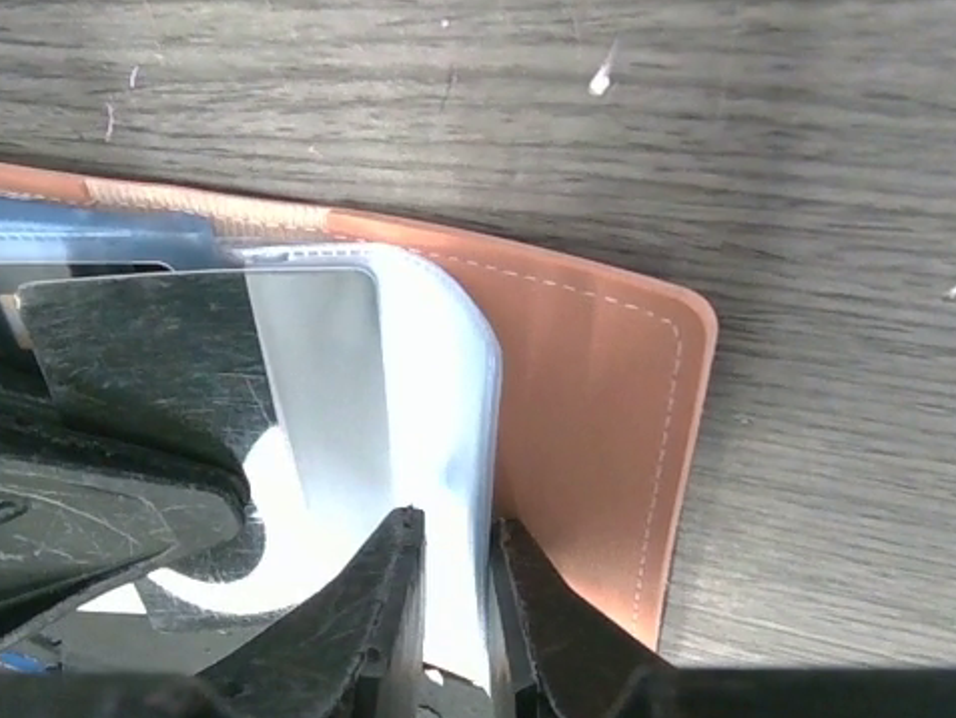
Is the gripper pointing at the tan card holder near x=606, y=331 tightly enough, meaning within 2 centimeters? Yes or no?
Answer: No.
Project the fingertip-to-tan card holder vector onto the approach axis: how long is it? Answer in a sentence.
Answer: Looking down the gripper's axis, the fingertips are behind the tan card holder by 0.9 centimeters.
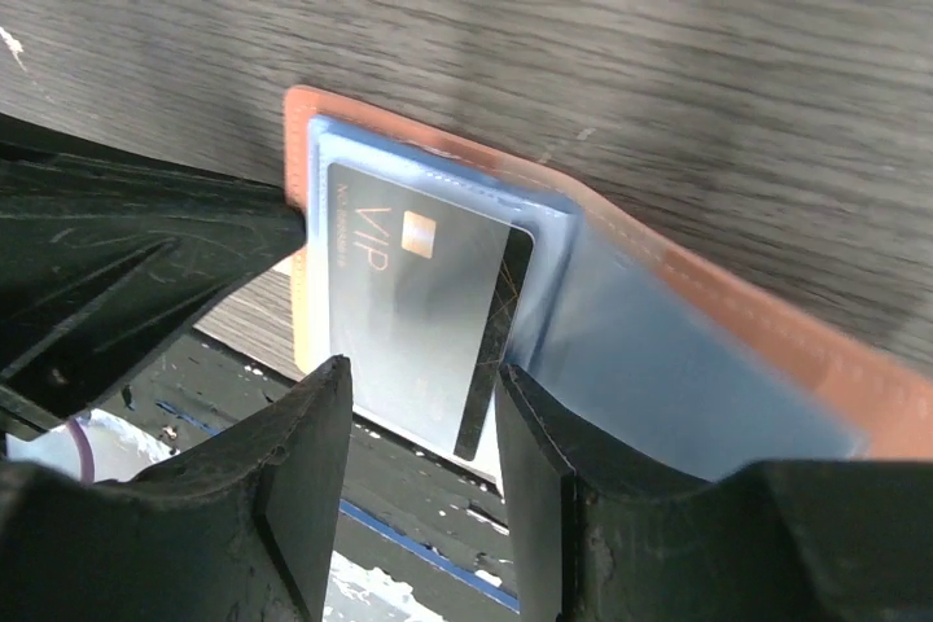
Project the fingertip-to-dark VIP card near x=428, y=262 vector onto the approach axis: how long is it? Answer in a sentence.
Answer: Looking down the gripper's axis, the fingertips are behind the dark VIP card by 1.9 centimeters.
